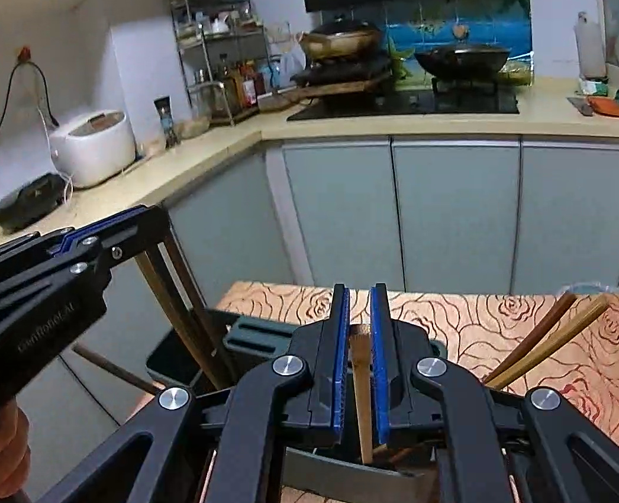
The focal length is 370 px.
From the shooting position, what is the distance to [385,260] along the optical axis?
1220mm

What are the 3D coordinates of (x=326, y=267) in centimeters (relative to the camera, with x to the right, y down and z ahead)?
(6.2, 5.9, 136.3)

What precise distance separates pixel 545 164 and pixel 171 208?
98.7cm

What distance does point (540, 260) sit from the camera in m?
0.956

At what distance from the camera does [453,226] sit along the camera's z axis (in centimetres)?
103.4

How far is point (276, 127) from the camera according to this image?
1122 mm

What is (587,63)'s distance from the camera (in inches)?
35.22

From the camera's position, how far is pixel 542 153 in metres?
0.786

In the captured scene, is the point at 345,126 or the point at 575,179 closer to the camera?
the point at 575,179

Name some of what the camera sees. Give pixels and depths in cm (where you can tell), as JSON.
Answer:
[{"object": "cloth", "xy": [596, 355], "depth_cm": 31.5}, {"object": "light bamboo chopstick", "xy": [361, 405]}]

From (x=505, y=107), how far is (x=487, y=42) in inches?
17.99

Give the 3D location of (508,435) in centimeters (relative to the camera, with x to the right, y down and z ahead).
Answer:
(4.0, 4.1, 6.2)

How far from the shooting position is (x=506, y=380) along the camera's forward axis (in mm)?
154

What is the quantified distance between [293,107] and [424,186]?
65.1cm

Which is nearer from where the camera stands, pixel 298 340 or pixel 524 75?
pixel 298 340

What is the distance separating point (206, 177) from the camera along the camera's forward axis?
98.2cm

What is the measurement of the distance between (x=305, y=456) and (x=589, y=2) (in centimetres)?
158.4

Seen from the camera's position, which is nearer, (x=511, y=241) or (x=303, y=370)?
(x=303, y=370)
